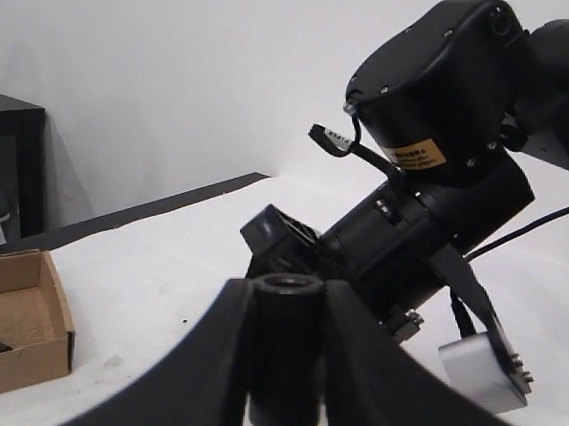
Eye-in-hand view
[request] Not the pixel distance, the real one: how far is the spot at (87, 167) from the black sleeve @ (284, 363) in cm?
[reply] 134.3 cm
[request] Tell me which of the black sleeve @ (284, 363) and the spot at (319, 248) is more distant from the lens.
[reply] the spot at (319, 248)
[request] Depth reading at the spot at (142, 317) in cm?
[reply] 47.5 cm
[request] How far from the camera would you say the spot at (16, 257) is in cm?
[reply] 48.5 cm
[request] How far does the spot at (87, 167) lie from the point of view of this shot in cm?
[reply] 132.0 cm
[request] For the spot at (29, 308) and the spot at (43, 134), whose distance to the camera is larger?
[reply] the spot at (43, 134)
